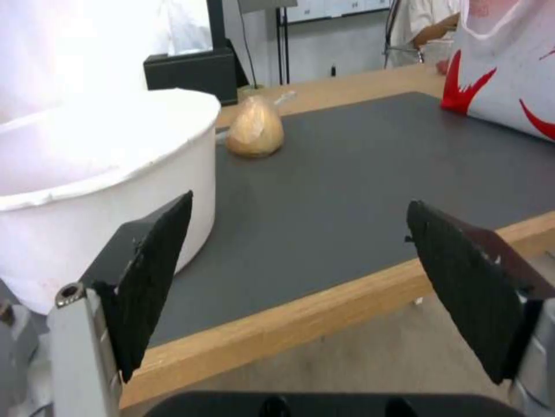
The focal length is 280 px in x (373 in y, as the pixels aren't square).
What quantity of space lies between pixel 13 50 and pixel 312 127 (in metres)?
0.71

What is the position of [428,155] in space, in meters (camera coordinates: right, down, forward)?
(0.214, -0.058, 0.393)

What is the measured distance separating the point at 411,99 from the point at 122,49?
0.70m

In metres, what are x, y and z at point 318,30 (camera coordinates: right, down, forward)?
(0.481, -1.526, 3.180)

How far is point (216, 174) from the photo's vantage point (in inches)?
15.56

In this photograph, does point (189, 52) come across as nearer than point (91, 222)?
No

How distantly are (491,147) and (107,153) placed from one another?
516 millimetres

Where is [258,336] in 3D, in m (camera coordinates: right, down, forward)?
(-0.014, 0.071, 0.210)

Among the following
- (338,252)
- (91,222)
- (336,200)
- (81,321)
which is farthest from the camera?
(336,200)

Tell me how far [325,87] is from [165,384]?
673 mm

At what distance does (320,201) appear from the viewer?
32.5cm

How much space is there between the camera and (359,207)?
31.1 cm

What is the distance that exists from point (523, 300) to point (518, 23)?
433mm

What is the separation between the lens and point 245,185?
366 millimetres

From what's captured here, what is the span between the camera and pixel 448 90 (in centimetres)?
51.9

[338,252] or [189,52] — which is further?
[189,52]

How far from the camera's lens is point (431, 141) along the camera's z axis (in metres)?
0.43

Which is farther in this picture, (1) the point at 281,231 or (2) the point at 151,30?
(2) the point at 151,30

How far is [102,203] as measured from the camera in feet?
0.59

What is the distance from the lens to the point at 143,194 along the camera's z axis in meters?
0.20

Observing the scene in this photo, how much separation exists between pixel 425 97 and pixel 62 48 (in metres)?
0.85

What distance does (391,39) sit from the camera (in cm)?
224.8

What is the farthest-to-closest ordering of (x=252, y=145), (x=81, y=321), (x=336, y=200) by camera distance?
(x=252, y=145) > (x=336, y=200) > (x=81, y=321)
